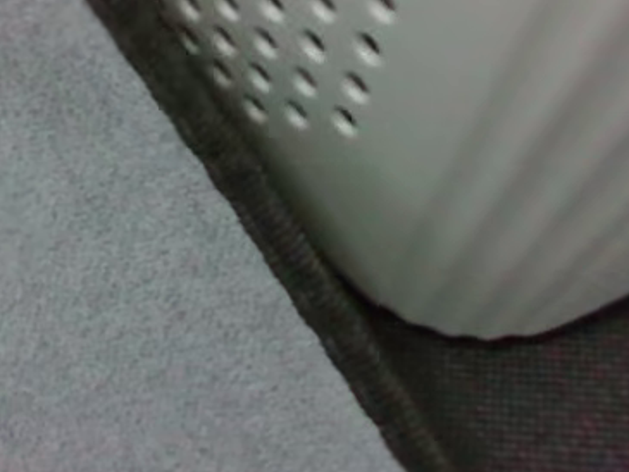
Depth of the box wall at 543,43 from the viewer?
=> 14.1 cm
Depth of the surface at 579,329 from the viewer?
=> 23.3 cm
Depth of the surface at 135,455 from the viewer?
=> 20.7 cm
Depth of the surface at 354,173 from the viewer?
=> 19.3 cm
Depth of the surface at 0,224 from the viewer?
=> 22.6 cm
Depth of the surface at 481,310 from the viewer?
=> 20.5 cm
